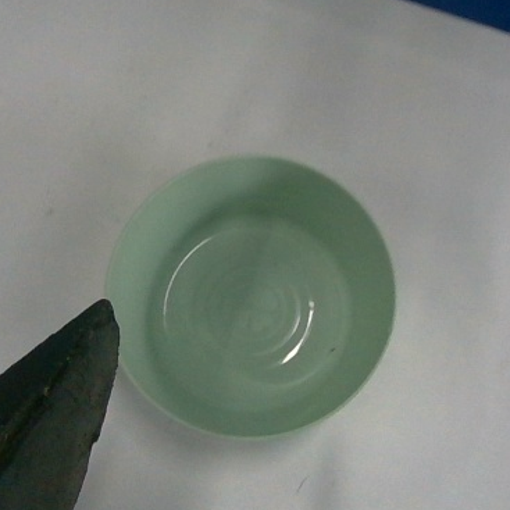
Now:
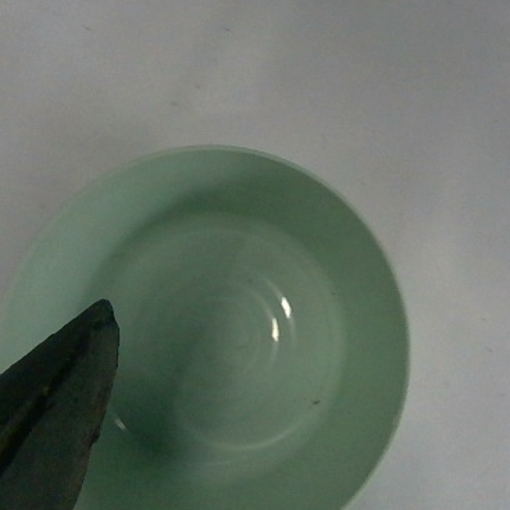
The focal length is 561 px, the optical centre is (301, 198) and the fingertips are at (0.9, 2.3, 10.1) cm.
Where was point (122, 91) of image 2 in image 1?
[172, 137]
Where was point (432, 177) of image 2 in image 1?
[410, 186]
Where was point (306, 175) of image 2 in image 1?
[315, 176]
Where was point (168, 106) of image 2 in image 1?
[206, 146]
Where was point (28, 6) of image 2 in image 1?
[100, 85]
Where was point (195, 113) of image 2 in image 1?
[226, 150]
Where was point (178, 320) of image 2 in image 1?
[223, 295]
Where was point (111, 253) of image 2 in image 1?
[171, 248]
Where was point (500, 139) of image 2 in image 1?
[459, 158]
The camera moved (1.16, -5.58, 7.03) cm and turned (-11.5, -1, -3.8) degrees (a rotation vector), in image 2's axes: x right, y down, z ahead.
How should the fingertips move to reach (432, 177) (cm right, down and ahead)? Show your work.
Same point in image 1: (410, 186)
Lens distortion: small
Corrected for the turn = (410, 186) rotated by (11.5, 1, 3.8) degrees = (427, 79)
Disparity in y = 79 − 177 = -98 px
Pixels from centre = 79 − 198 = -119 px
Depth = (focal length × move down − pixels from centre × move ahead) / disparity = (561 × (-5.58) − (-119) × 7.03) / (-98) = (-3130.38 − (-836.57)) / (-98) = -2293.81 / (-98) = 23.4 cm
Right of the camera = (x − centre x) × depth / focal length = (432 − 301) × 23.4 / 561 = 5.5 cm
Down from the camera = (y − centre y) × depth / focal length = (177 − 198) × 23.4 / 561 = -0.9 cm
From the fingertips = (right, down, depth) − fingertips = (5.5, -0.9, 23.4) − (0.9, 2.3, 10.1) = (4.6, -3.2, 13.3) cm
Is that point where the fingertips would close? no
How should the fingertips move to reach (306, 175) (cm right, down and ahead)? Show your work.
Same point in image 1: (315, 176)
Lens distortion: small
Corrected for the turn = (315, 176) rotated by (11.5, 1, 3.8) degrees = (331, 62)
Disparity in y = 62 − 175 = -113 px
Pixels from centre = 62 − 198 = -136 px
Depth = (focal length × move down − pixels from centre × move ahead) / disparity = (561 × (-5.58) − (-136) × 7.03) / (-113) = (-3130.38 − (-956.08)) / (-113) = -2174.3 / (-113) = 19.2 cm
Right of the camera = (x − centre x) × depth / focal length = (306 − 301) × 19.2 / 561 = 0.2 cm
Down from the camera = (y − centre y) × depth / focal length = (175 − 198) × 19.2 / 561 = -0.8 cm
From the fingertips = (right, down, depth) − fingertips = (0.2, -0.8, 19.2) − (0.9, 2.3, 10.1) = (-0.7, -3.1, 9.1) cm
Is that point where the fingertips would close? no
